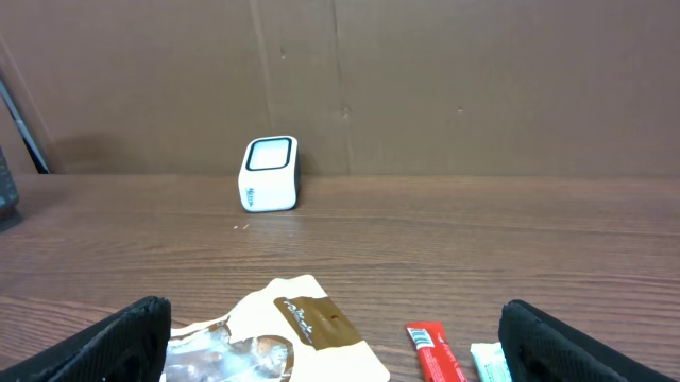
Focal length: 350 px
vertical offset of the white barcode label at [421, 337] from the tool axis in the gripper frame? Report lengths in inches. 6.7 in down
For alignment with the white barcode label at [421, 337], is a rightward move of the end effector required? yes
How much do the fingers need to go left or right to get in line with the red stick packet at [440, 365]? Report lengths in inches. 3.1 in to the right
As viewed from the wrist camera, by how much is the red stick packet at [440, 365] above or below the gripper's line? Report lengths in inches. 6.4 in down
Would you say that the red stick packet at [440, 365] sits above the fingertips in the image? no
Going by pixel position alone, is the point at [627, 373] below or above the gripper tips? below
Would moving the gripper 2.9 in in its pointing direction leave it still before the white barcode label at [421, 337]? yes
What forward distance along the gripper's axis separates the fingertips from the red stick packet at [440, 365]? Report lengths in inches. approximately 4.5 in
